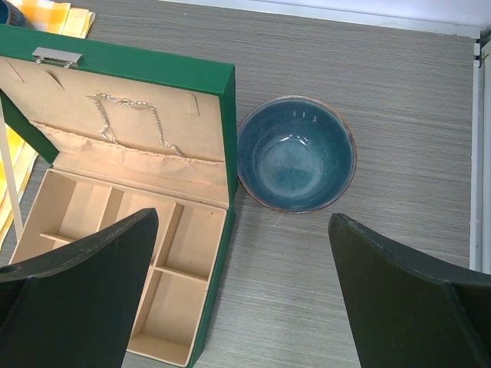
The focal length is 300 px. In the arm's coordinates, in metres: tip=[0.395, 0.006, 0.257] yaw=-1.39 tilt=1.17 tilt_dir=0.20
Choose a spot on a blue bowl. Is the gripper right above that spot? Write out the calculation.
Blue bowl: pixel (297, 146)
Spot straight below the gripper: (253, 252)
Offset right in the picture ≈ 0.058 m
Offset up in the picture ≈ 0.136 m
Picture right, in the arm's axes = (cos(yaw), sin(yaw)) = (cos(-1.39), sin(-1.39)) = (0.180, -0.984)
Picture up, in the arm's axes = (-sin(yaw), cos(yaw)) = (0.984, 0.180)
Move = offset right * picture right + offset up * picture up = 0.058 * (0.180, -0.984) + 0.136 * (0.984, 0.180) = (0.144, -0.033) m
Goal = tip + move = (0.395, 0.006) + (0.144, -0.033) = (0.539, -0.027) m
Distance to move = sqrt(0.144^2 + (-0.033)^2) = 0.148 m
Lined up (within 0.02 m)? 0.148 >= 0.02, so no
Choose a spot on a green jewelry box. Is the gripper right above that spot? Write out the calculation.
Green jewelry box: pixel (111, 113)
Spot straight below the gripper: (253, 252)
Offset right in the picture ≈ -0.123 m
Offset up in the picture ≈ 0.110 m
Picture right, in the arm's axes = (cos(yaw), sin(yaw)) = (cos(-1.39), sin(-1.39)) = (0.180, -0.984)
Picture up, in the arm's axes = (-sin(yaw), cos(yaw)) = (0.984, 0.180)
Move = offset right * picture right + offset up * picture up = -0.123 * (0.180, -0.984) + 0.110 * (0.984, 0.180) = (0.086, 0.141) m
Goal = tip + move = (0.395, 0.006) + (0.086, 0.141) = (0.481, 0.147) m
Distance to move = sqrt(0.086^2 + 0.141^2) = 0.165 m
Lined up (within 0.02 m)? 0.165 >= 0.02, so no
